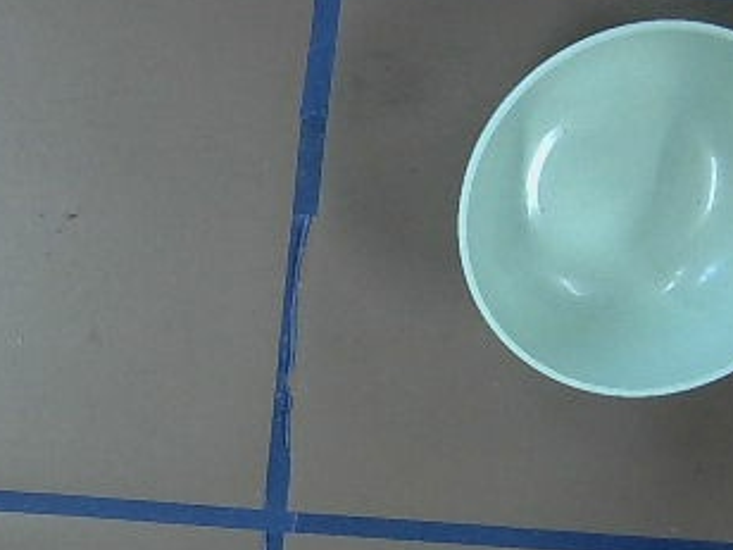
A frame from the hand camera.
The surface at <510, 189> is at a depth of 0.44 meters.
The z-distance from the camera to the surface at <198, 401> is 0.46 meters.
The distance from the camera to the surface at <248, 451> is 0.47 meters.
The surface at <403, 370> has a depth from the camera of 0.47 meters.
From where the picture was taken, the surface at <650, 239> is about 0.45 meters away.
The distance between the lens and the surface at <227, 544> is 0.49 meters.
